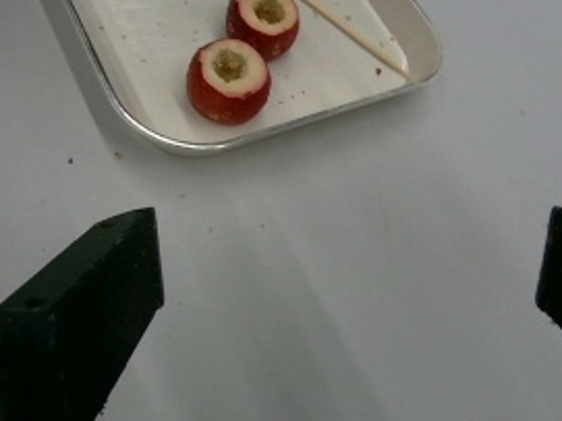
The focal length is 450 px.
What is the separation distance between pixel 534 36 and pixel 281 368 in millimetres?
249

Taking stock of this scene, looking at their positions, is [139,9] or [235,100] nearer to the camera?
[235,100]

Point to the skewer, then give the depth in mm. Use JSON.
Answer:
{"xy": [326, 13], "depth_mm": 214}

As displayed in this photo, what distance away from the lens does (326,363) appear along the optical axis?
0.151 metres

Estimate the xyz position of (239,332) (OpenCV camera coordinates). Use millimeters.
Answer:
(-13, 39, 148)

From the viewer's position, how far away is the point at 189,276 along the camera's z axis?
151mm

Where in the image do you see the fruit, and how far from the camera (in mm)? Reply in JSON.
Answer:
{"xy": [229, 77], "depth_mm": 166}

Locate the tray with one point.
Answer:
(181, 139)

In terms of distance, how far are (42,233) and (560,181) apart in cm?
22.9

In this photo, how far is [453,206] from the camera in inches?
7.60

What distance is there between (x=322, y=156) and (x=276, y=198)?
0.094ft

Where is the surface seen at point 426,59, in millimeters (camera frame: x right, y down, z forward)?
(69, -72, 207)

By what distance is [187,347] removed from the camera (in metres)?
0.142

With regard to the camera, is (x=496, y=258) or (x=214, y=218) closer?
(x=214, y=218)

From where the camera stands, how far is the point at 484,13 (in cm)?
25.7

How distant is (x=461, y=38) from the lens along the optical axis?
0.242 metres

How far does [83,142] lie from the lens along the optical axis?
16.0cm

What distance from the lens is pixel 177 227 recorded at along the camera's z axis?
157mm

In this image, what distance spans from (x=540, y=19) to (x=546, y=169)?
11.7 centimetres

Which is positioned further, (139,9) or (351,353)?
(139,9)
